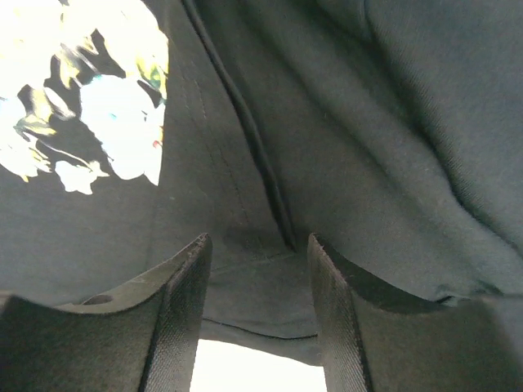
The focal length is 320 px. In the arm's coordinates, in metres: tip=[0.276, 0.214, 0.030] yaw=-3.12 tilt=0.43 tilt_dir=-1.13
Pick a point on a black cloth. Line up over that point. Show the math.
Black cloth: at (358, 122)
Spot straight below the gripper: (264, 224)
Offset right in the image ~ 0.038 m
Offset up in the image ~ 0.054 m
Image right, in the arm's axes = (cos(yaw), sin(yaw)) = (cos(-3.12), sin(-3.12)) = (-1.000, -0.022)
Image up, in the arm's axes = (-sin(yaw), cos(yaw)) = (0.022, -1.000)
Move = offset right * image right + offset up * image up = 0.038 * (-1.000, -0.022) + 0.054 * (0.022, -1.000) = (-0.037, -0.055) m
Goal = tip + move = (0.276, 0.214) + (-0.037, -0.055) = (0.239, 0.159) m
Distance to move = sqrt((-0.037)**2 + (-0.055)**2) = 0.066 m
Lined up already (within 0.02 m)? 0.066 >= 0.02, so no
